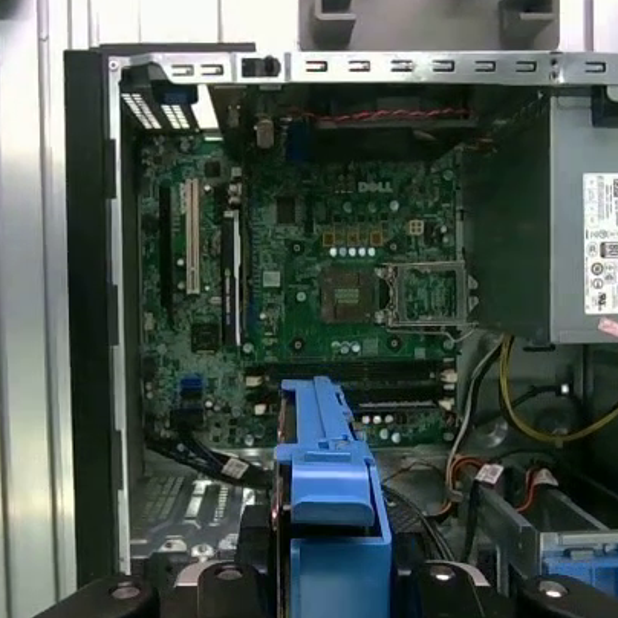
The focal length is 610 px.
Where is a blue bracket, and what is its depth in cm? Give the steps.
Location: (338, 516)
Opposite edges: (290, 523), (386, 517)
Apparent size = √((386 − 290)² + (523 − 517)²) = 96 px
Actual size ≈ 2.2 cm
Depth = focal length × actual size ÷ apparent size = 610 × 2.2 ÷ 96 = 14.0 cm
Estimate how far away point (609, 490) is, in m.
0.416
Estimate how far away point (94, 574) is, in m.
0.312
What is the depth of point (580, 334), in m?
0.334
